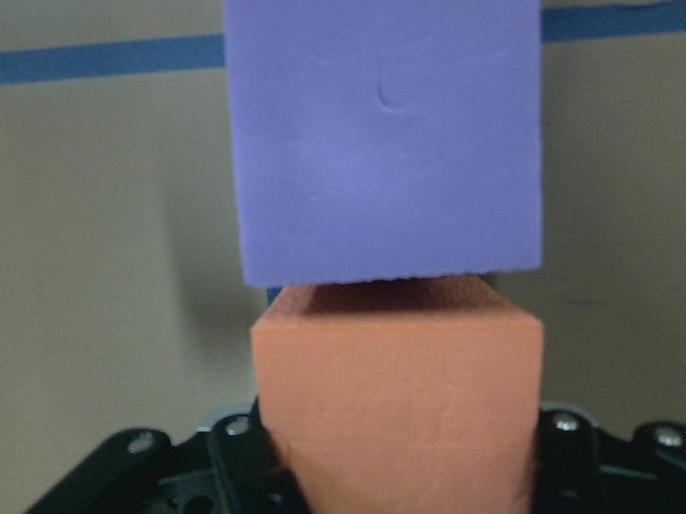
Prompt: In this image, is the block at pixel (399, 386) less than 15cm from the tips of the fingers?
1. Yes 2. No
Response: 1.

